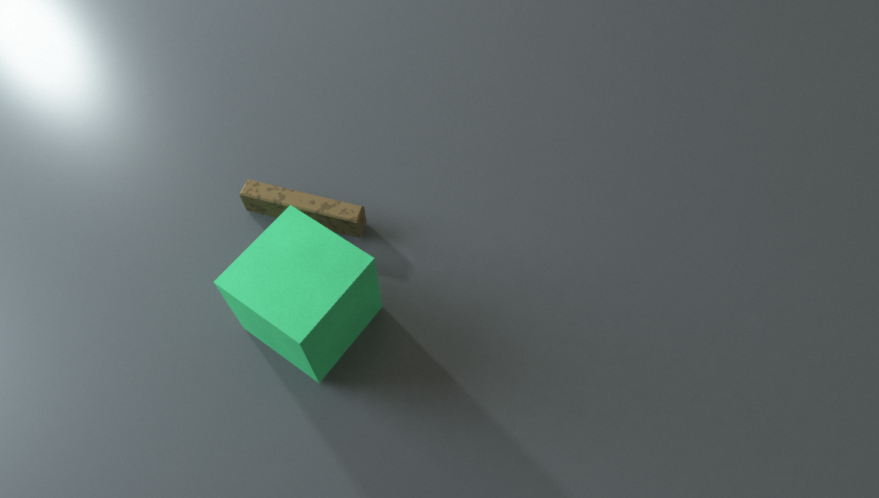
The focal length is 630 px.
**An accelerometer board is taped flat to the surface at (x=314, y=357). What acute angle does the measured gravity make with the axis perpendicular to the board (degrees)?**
90

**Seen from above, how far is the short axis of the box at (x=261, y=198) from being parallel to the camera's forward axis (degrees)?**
16

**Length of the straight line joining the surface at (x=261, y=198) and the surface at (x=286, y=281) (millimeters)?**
69

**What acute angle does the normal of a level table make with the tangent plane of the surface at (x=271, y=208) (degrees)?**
0

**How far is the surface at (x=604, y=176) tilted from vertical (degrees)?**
90

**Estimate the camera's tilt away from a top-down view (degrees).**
31

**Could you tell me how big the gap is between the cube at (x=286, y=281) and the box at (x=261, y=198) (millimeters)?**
16

